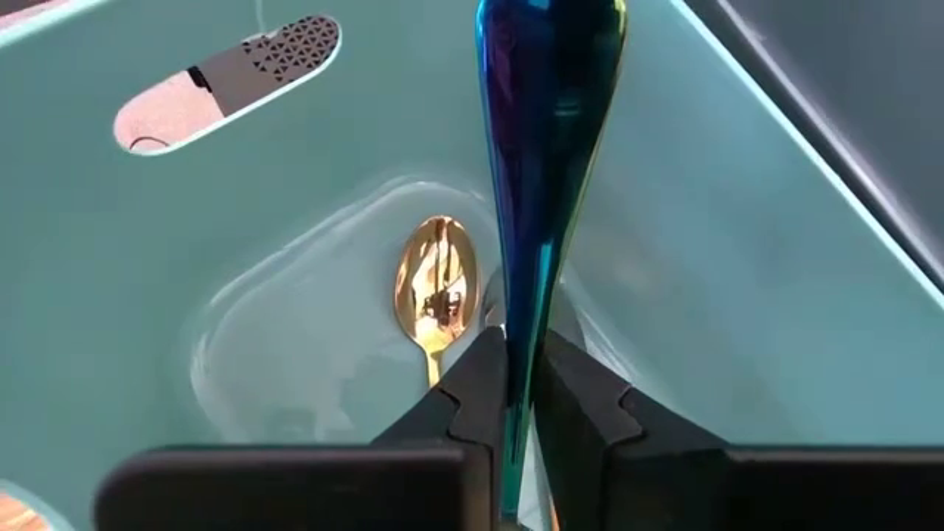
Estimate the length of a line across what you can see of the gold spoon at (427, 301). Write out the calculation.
Actual size ~ 3.3 cm
Opposite edges: (394, 301), (477, 301)
Size in pixels = 477 - 394 = 83 px
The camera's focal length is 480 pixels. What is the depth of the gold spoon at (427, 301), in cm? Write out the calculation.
Depth = focal length * actual size / size in pixels = 480 * 3.3 / 83 = 19.1 cm
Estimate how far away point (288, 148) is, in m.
0.151
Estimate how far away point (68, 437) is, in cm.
10.9
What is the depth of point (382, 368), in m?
0.193
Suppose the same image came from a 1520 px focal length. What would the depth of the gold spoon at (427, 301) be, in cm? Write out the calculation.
Depth = focal length * actual size / size in pixels = 1520 * 3.3 / 83 = 60.4 cm
